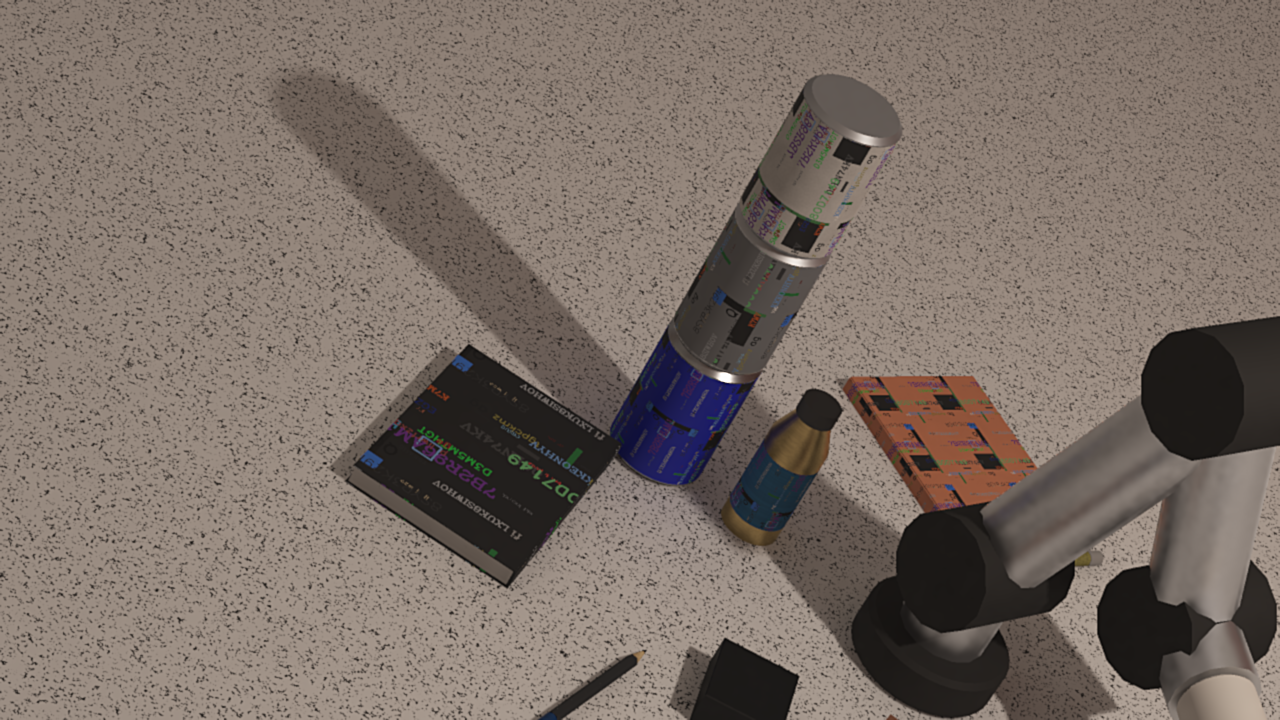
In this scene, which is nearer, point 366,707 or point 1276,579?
point 366,707

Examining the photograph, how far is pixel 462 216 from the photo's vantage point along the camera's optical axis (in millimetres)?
2786

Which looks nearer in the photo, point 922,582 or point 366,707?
point 366,707

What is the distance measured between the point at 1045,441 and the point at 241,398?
2.322 ft

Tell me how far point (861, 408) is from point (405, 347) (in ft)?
1.261

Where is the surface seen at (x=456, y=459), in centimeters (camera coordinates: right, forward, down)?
(-12.6, 253.2, 6.8)

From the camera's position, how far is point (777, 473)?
259.5 centimetres

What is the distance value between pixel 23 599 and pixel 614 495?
0.496m

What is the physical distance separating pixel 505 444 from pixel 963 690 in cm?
36.1

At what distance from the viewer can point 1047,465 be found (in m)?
2.478

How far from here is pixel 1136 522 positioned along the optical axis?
2.866 m

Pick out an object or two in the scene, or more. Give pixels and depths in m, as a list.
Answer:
- can (677, 413): 2.597 m

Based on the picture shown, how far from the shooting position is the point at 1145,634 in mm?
2512

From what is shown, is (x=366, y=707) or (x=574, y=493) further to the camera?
(x=574, y=493)

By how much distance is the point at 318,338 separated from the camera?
2596mm

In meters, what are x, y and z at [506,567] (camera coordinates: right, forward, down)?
(-0.090, 2.472, 0.139)

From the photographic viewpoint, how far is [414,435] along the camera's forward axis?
8.309 feet

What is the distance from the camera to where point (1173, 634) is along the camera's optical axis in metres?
2.494
